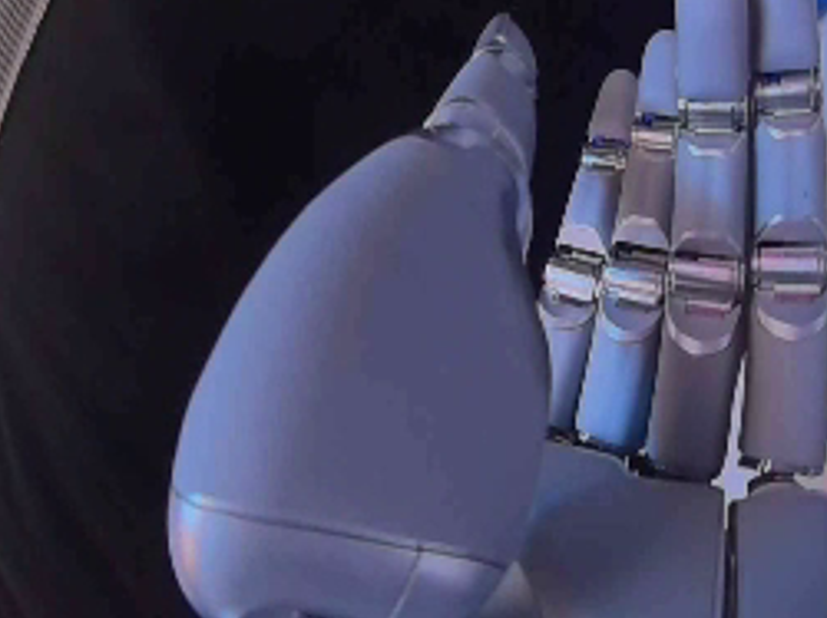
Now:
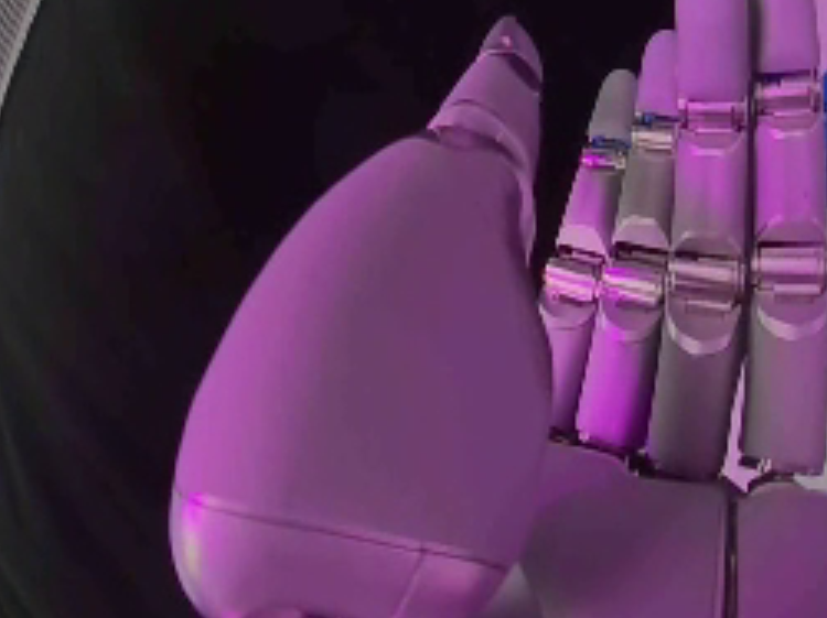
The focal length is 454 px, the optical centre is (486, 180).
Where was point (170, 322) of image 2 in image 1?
[173, 327]
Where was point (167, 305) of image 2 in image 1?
[170, 311]
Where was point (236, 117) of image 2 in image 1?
[243, 129]
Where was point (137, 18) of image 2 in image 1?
[145, 22]
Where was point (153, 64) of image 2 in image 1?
[161, 70]
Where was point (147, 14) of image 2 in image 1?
[155, 20]
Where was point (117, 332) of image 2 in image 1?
[119, 333]
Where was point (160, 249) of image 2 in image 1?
[164, 255]
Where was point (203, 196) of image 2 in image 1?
[208, 206]
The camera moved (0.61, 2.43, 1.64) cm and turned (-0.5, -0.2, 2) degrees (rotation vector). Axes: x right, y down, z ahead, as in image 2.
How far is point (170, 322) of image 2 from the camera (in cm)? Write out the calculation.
Match in image 1: (173, 327)
Lens distortion: too large to triangulate
Depth by eye ≈ 67.4 cm
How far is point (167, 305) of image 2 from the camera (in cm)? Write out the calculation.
Match in image 1: (170, 311)
Lens distortion: too large to triangulate
Depth by eye ≈ 67.9 cm
